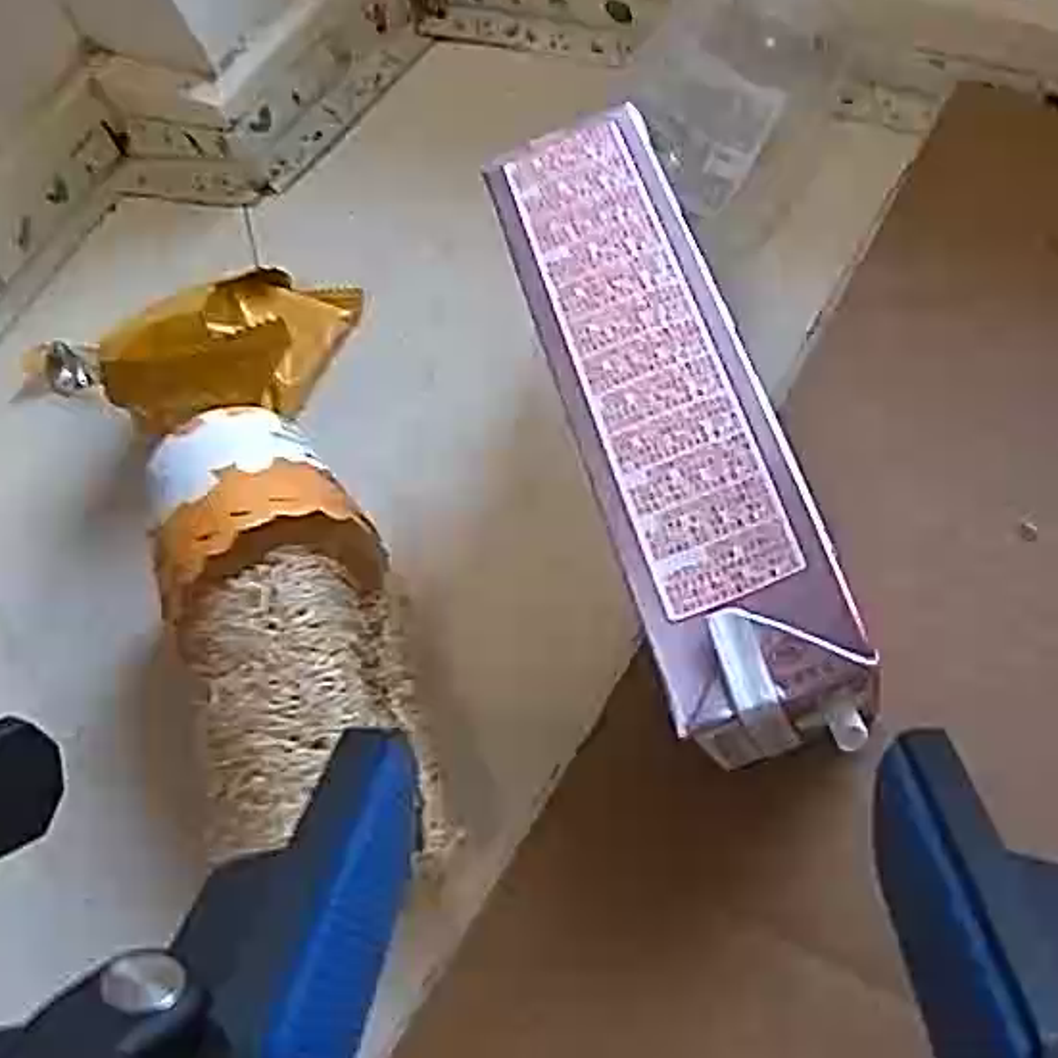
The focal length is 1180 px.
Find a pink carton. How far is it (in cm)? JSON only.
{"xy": [678, 456], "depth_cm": 22.0}
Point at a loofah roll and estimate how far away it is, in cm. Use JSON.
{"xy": [285, 648], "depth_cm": 24.7}
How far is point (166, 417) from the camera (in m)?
0.32
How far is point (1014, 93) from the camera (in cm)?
32.9
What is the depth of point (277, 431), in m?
0.28
